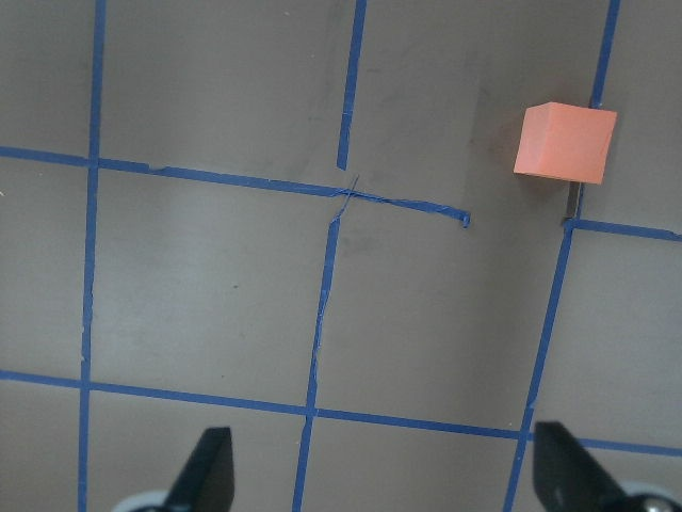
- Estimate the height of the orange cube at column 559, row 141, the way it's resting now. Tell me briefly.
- As it sits, the orange cube at column 559, row 141 is 58 mm tall.
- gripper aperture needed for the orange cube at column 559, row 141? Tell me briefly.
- Edge to edge, the orange cube at column 559, row 141 spans 77 mm.
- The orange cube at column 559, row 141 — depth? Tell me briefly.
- The orange cube at column 559, row 141 appears at a camera distance of 428 mm.
